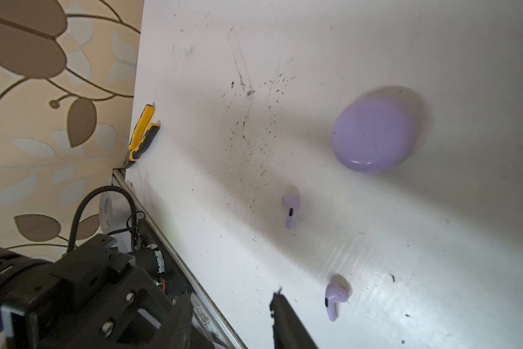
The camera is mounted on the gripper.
Compared with the jaws, the tiny pale-lavender plastic earbud seen at <292, 196> is off to the right.
The forward offset of the tiny pale-lavender plastic earbud seen at <292, 196> from the gripper's fingertips along the gripper's pointing direction is 11.2cm.
